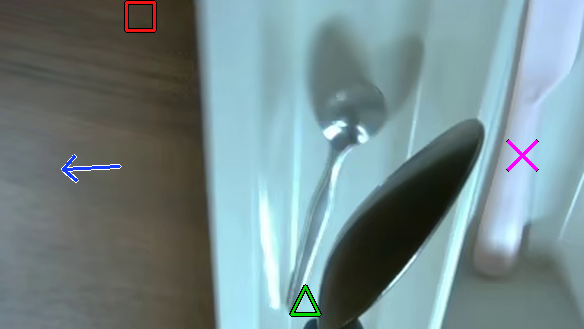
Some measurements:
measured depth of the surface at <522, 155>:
204 millimeters.
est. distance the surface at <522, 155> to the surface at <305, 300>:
135 millimeters.
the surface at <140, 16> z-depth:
196 millimeters.
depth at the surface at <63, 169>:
233 millimeters.
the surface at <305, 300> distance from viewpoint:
257 millimeters.
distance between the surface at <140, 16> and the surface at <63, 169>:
86 millimeters.
